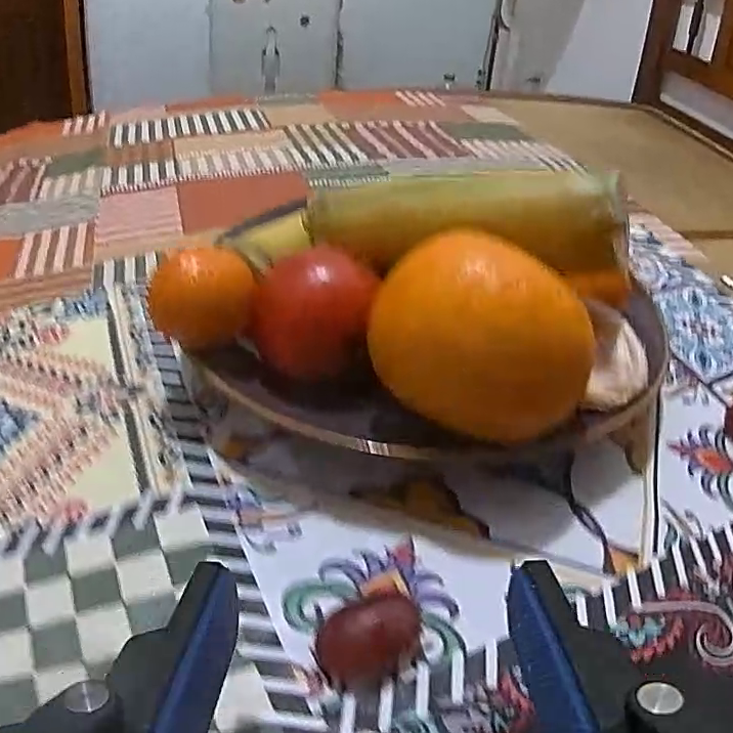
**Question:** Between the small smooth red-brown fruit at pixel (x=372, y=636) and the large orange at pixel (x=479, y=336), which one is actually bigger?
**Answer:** the large orange

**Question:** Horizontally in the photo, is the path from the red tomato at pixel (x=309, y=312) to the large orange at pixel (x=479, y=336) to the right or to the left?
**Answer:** right

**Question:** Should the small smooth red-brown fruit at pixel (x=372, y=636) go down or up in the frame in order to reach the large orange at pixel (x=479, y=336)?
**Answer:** up

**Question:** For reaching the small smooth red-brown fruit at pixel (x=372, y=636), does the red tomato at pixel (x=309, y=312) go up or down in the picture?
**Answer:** down

